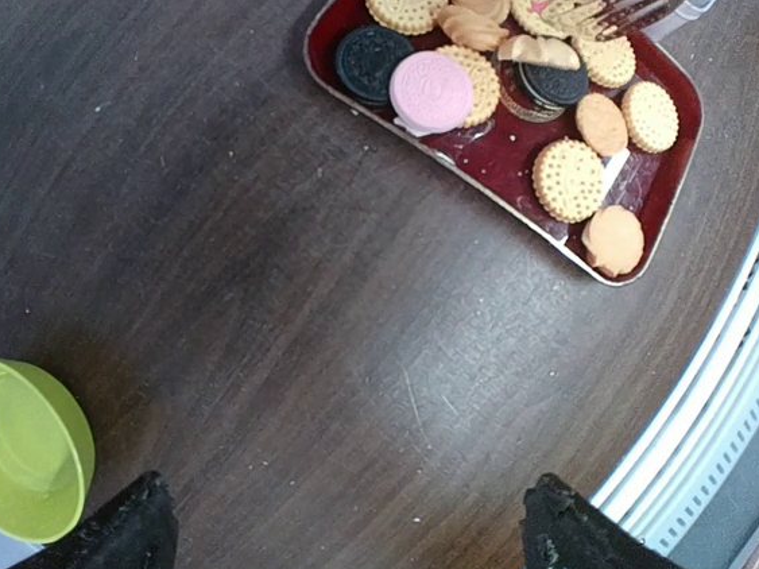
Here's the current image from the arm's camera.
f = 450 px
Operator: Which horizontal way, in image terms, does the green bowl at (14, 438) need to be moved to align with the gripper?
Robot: right
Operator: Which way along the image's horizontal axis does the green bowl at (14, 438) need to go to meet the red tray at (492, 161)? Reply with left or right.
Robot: right
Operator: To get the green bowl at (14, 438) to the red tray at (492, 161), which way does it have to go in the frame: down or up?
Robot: up
